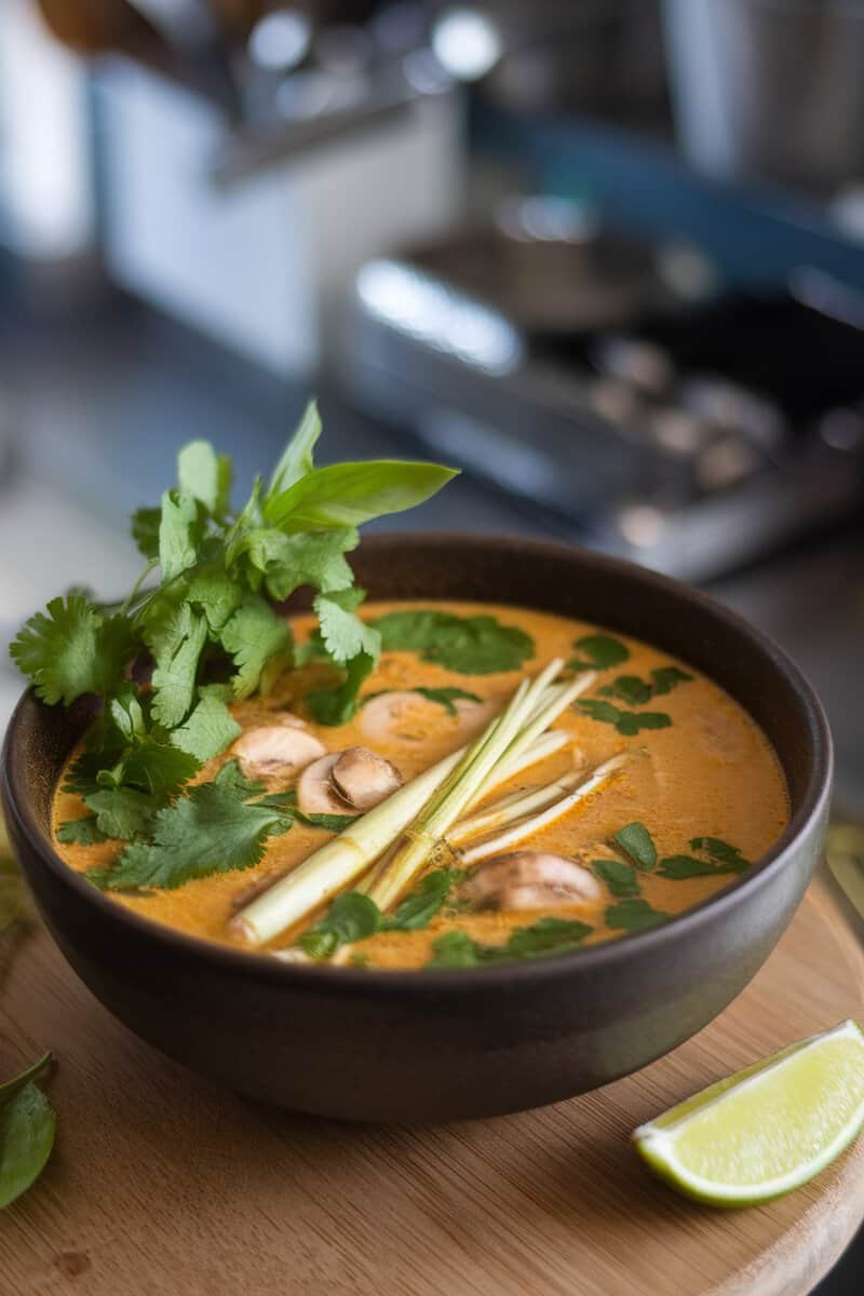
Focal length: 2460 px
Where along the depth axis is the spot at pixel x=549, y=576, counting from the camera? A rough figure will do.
616 millimetres
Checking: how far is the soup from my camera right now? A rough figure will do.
529 millimetres
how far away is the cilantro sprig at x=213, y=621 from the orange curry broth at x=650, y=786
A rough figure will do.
105 millimetres
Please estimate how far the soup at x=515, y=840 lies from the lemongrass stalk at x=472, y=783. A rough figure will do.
20 millimetres
